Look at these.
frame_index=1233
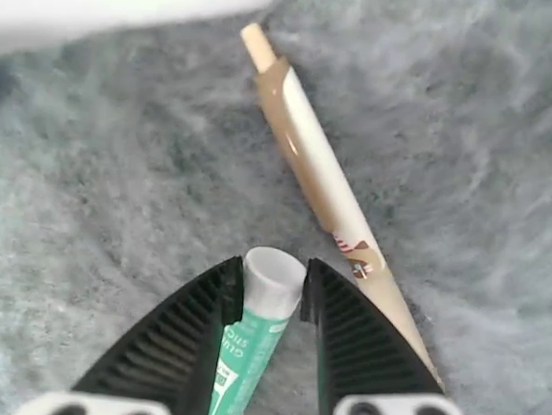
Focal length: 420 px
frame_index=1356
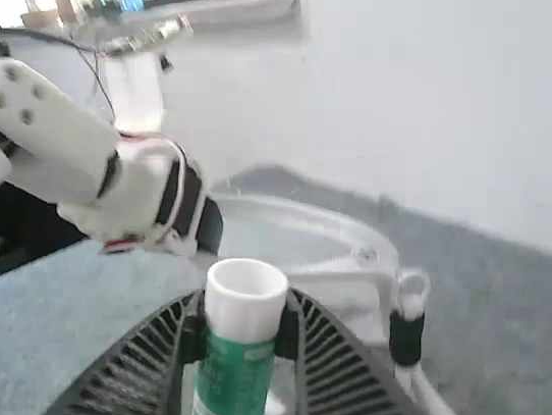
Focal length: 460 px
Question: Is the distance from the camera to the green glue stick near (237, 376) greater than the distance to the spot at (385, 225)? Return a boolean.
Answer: False

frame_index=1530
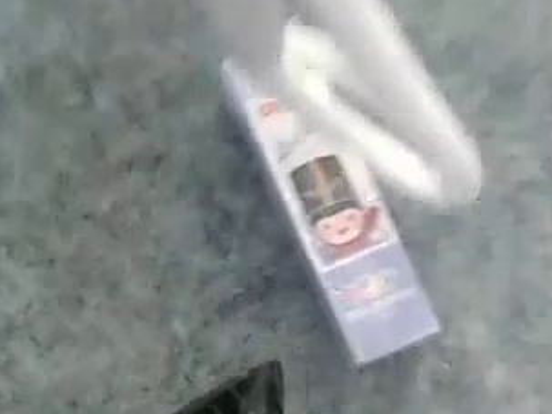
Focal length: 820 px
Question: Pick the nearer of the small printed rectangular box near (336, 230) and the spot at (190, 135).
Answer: The small printed rectangular box near (336, 230)

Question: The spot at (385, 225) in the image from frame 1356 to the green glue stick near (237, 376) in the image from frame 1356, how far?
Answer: 0.476 m

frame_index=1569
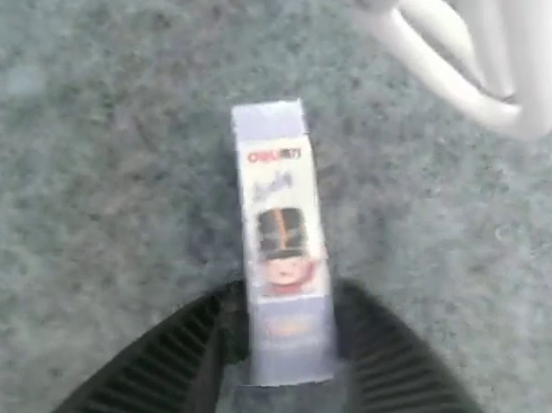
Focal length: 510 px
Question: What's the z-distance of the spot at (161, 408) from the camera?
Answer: 0.088 m

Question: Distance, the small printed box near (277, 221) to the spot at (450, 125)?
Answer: 0.065 m

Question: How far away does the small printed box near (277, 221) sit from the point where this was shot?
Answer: 0.116 m

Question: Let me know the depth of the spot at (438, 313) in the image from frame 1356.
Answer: 0.422 m

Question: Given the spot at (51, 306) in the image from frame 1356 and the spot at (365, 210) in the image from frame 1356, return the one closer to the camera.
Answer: The spot at (51, 306) in the image from frame 1356

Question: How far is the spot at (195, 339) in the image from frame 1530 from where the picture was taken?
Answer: 0.165 m

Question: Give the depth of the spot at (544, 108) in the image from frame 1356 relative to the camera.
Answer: 0.446 m

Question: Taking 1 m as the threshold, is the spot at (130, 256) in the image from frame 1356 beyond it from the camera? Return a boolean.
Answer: False

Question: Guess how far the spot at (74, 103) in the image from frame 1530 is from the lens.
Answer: 0.179 m

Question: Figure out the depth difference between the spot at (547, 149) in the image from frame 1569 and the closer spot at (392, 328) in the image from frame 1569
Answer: 0.042 m

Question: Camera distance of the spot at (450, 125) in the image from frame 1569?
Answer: 0.147 m

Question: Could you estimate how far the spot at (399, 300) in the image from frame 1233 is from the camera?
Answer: 0.135 m

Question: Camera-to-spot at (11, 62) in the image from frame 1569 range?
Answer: 0.130 m

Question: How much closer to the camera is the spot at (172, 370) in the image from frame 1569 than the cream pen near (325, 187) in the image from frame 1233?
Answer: 0.027 m

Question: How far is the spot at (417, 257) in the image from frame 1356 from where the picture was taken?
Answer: 0.504 m

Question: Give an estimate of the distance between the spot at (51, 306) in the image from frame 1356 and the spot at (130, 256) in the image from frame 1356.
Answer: 0.111 m

